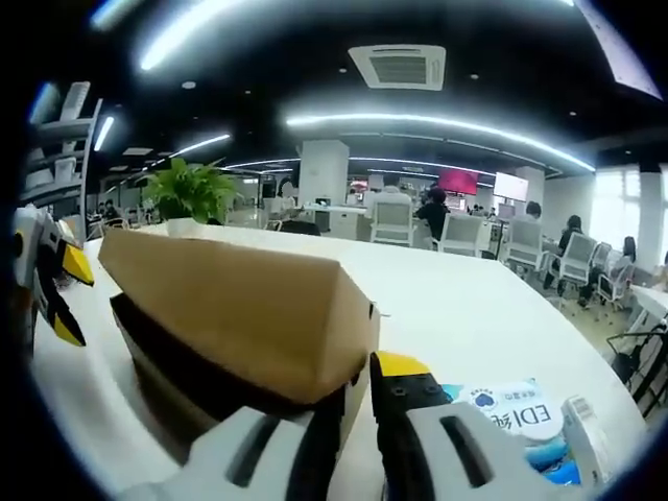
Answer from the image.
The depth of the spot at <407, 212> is 243.5 centimeters.
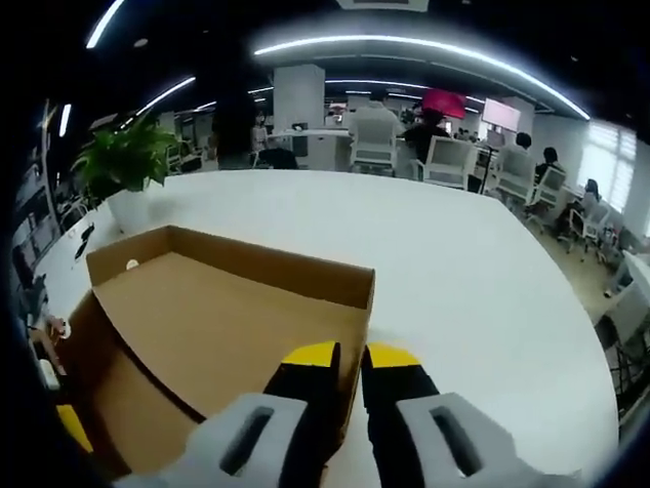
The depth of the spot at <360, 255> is 33.1 centimeters.
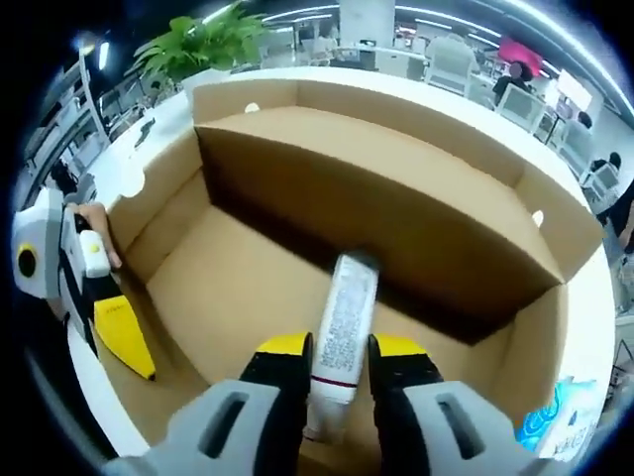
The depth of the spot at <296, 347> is 8.7 centimeters.
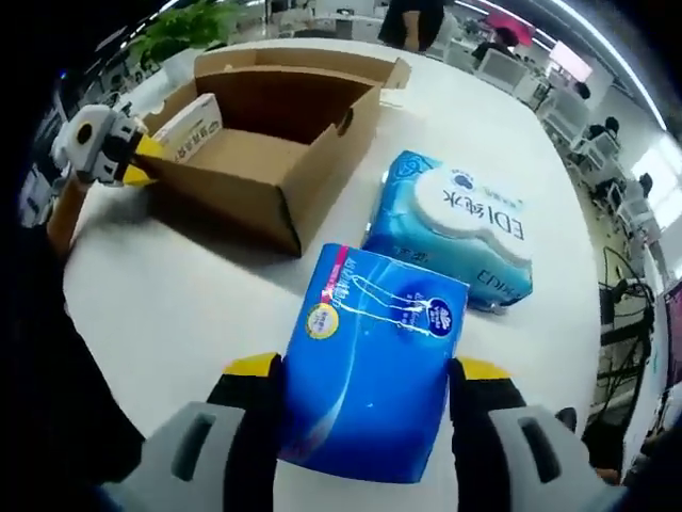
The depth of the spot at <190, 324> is 14.6 centimeters.
